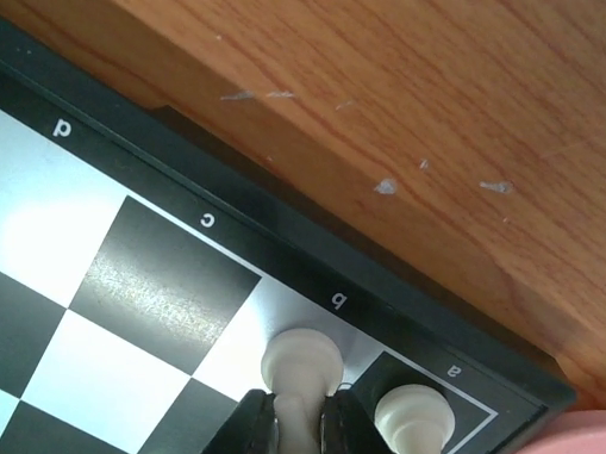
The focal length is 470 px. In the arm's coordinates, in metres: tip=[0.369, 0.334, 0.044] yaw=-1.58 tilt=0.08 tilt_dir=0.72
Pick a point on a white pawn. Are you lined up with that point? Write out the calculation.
White pawn: pixel (414, 422)
Where the gripper would land: (303, 414)
Error right in the image ≈ 0.024 m
Error up in the image ≈ -0.005 m
Image right, in the arm's axes = (cos(yaw), sin(yaw)) = (cos(-1.58), sin(-1.58)) = (-0.009, -1.000)
Image up, in the arm's axes = (-sin(yaw), cos(yaw)) = (1.000, -0.009)
Move = error right × image right + error up × image up = 0.024 × (-0.009, -1.000) + (-0.005) × (1.000, -0.009) = (-0.005, -0.024) m
Goal = tip + move = (0.369, 0.334) + (-0.005, -0.024) = (0.364, 0.310) m
Length of the move = √((-0.005)² + (-0.024)²) = 0.025 m
Lined up (within 0.02 m)? 0.025 ≥ 0.02, so no
